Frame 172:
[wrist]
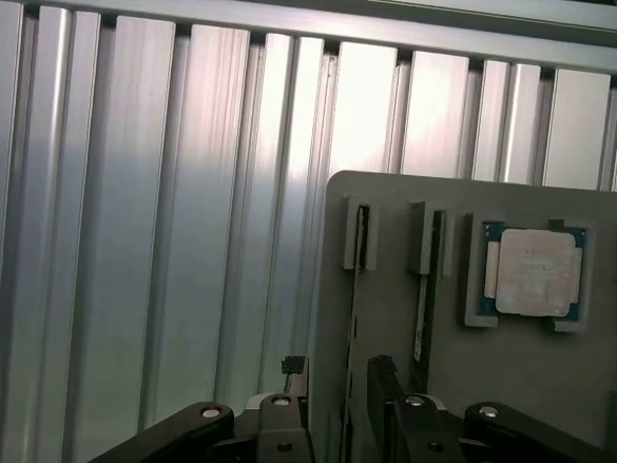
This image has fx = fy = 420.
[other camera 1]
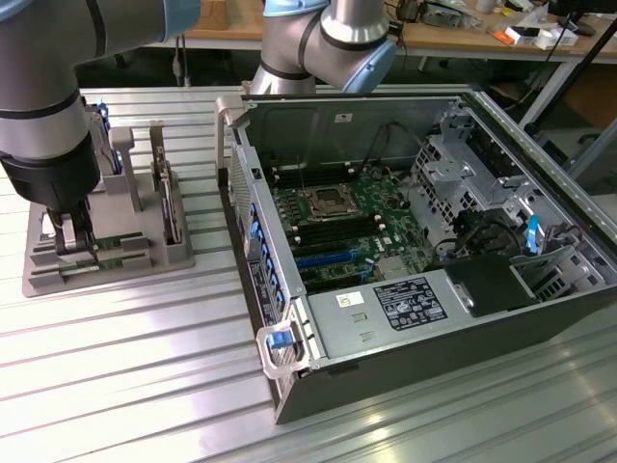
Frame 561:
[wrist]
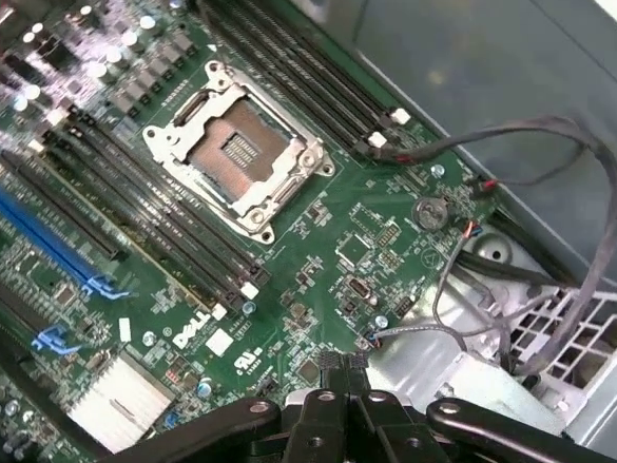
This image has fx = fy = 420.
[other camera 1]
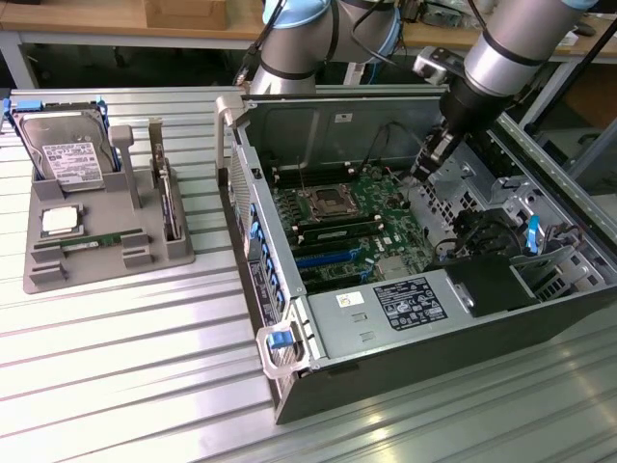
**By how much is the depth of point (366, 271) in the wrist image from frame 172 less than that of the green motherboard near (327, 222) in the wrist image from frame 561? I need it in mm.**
46 mm.

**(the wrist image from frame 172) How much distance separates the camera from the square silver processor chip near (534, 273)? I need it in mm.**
Approx. 203 mm.

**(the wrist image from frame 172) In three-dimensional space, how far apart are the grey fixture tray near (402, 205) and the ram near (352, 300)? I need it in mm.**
Approx. 56 mm.

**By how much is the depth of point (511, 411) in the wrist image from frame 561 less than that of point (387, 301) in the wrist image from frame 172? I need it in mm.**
38 mm.

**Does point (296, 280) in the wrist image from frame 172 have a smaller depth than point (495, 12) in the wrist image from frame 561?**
No.

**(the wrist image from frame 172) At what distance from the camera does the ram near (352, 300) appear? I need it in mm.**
Approx. 207 mm.

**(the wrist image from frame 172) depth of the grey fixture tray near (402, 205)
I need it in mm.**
Approx. 215 mm.

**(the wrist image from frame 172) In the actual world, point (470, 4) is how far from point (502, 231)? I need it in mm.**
Approx. 125 mm.

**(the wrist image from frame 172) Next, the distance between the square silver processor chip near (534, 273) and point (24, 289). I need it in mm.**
Approx. 265 mm.

